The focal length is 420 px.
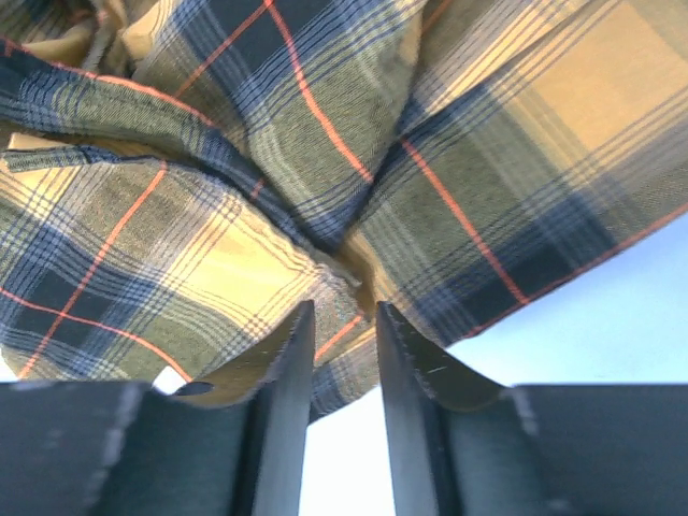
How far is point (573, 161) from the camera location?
153 millimetres

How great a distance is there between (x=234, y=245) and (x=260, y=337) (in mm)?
54

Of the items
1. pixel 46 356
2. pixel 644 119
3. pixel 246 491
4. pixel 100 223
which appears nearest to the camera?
pixel 246 491

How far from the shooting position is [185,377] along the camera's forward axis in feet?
0.75

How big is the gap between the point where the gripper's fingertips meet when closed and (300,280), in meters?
0.04

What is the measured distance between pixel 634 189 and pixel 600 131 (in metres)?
0.02

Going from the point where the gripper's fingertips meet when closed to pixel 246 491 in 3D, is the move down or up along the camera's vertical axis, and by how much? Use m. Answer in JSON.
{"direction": "down", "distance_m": 0.019}

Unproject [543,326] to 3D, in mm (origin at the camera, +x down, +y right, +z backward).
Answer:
(32, 85, -180)

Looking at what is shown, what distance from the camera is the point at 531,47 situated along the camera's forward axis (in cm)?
14.9

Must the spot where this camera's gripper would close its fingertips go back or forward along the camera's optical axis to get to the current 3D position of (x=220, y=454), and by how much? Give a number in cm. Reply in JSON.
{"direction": "back", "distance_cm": 9.8}

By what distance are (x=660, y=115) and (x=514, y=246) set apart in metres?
0.06

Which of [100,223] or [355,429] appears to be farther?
[355,429]

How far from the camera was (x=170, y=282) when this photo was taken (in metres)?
0.20

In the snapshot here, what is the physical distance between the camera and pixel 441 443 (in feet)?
0.16

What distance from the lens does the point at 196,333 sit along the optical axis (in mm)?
215

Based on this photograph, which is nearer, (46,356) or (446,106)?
(446,106)

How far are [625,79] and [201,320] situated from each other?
20.4 cm

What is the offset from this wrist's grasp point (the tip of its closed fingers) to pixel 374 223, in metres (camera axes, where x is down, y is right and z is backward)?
(-0.030, 0.014, -0.038)

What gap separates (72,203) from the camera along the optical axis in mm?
174

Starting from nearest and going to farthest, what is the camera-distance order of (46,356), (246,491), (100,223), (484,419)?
1. (484,419)
2. (246,491)
3. (100,223)
4. (46,356)

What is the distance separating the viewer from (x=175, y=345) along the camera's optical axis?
0.722ft

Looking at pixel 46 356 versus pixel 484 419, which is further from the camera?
pixel 46 356

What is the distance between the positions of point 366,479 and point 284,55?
0.21 meters

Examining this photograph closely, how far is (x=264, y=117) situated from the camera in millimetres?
166

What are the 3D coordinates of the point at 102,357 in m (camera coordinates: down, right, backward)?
(0.057, -0.132, -0.225)

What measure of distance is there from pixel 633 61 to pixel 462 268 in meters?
0.09

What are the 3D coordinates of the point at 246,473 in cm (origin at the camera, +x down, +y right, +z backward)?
(3.2, -1.4, -6.0)
